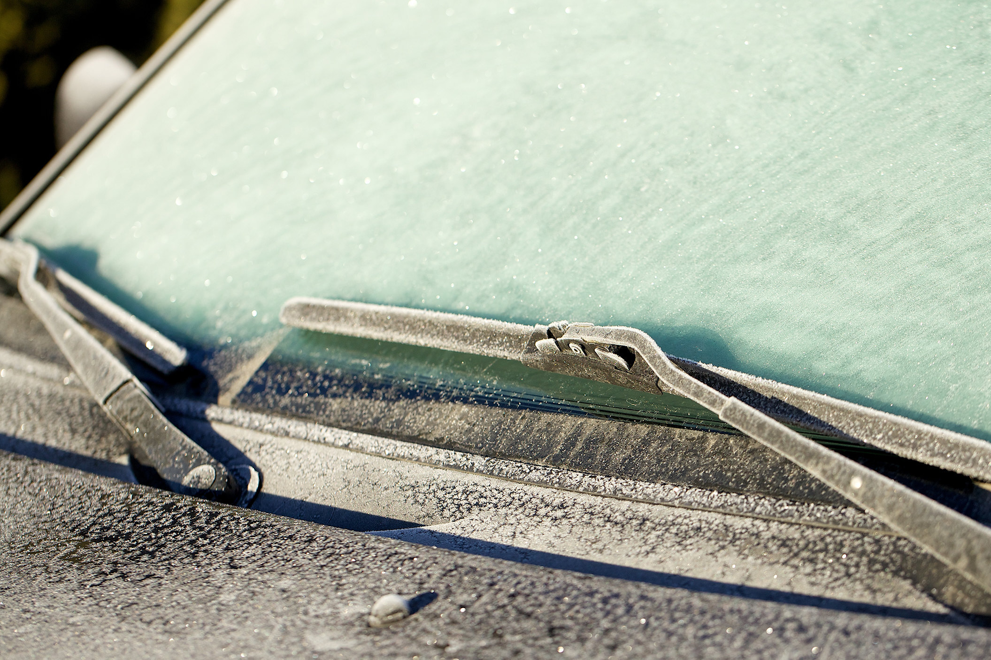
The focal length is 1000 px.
- Which of the spot at (x=615, y=163) and the blurred white object at (x=87, y=88) is the camera farther from?
- The blurred white object at (x=87, y=88).
- I need the depth offset of the spot at (x=426, y=56) relative to the spot at (x=610, y=464), please. A rough figure will do.
- Approx. 25 centimeters.
- Depth estimate for the spot at (x=313, y=31), please. A rough figure will do.
- Approx. 113 centimeters.
- How far from the spot at (x=610, y=464) is the spot at (x=426, y=56)? A rough figure will do.
- Approx. 49 centimeters.
- Report the point-to-point distance between the spot at (x=615, y=163) and the blurred white object at (x=87, y=88). A rough figure will do.
- Approx. 88 centimeters.
